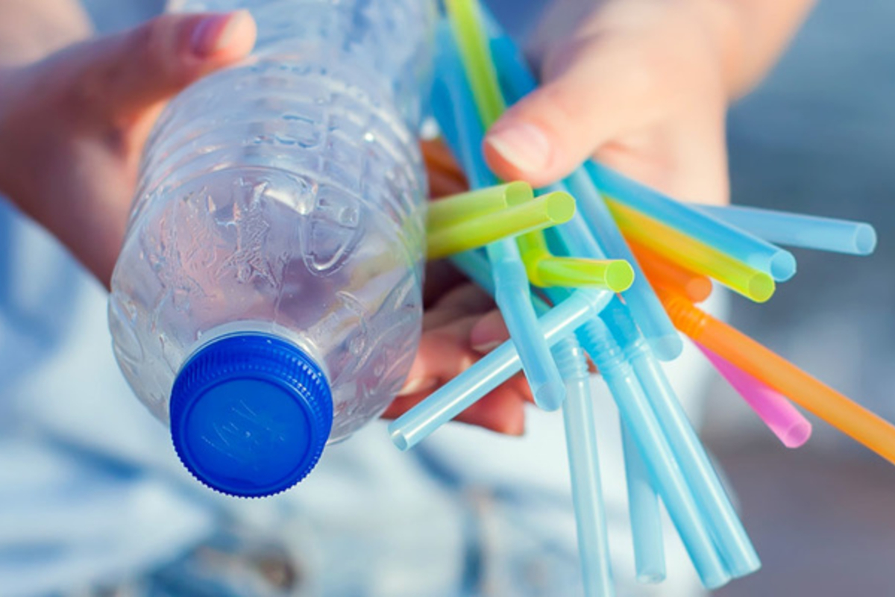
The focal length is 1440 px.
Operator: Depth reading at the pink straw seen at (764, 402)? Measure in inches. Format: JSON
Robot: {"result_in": 11.2}
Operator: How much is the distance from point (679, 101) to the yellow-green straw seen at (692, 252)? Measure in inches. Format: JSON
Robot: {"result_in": 4.3}
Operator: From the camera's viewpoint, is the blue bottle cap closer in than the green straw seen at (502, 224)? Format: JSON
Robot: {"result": true}
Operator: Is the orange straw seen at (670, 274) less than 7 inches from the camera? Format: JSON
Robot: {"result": false}
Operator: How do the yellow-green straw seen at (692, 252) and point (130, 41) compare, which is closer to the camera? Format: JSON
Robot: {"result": "yellow-green straw seen at (692, 252)"}
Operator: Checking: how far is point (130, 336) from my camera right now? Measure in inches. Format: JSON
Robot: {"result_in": 11.5}
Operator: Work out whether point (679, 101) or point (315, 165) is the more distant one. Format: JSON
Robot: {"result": "point (679, 101)"}
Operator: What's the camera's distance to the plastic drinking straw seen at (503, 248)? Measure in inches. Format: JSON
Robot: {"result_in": 11.5}
